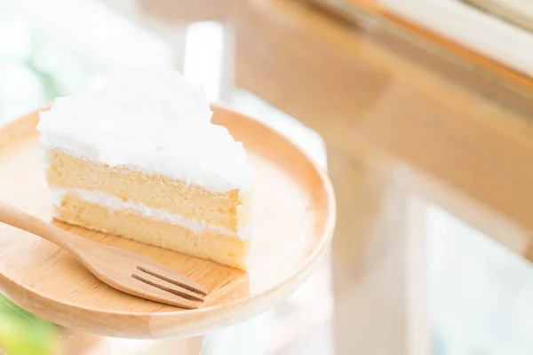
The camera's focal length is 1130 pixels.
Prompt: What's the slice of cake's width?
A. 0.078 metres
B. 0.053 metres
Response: A

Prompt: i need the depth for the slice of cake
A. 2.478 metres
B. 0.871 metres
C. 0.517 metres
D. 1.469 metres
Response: C

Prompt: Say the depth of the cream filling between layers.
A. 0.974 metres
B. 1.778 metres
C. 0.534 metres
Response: C

